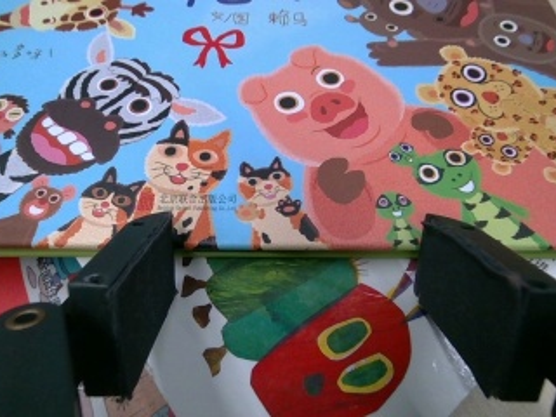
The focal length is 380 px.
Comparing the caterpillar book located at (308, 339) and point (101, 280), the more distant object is the caterpillar book located at (308, 339).
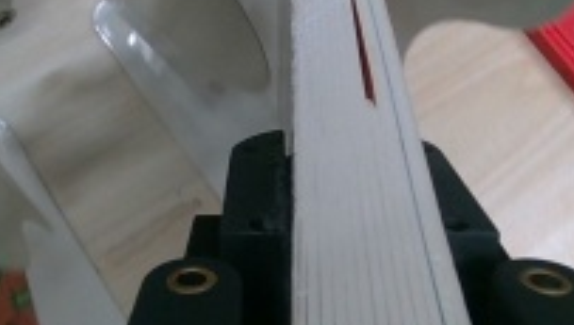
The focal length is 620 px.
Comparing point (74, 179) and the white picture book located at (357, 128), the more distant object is point (74, 179).
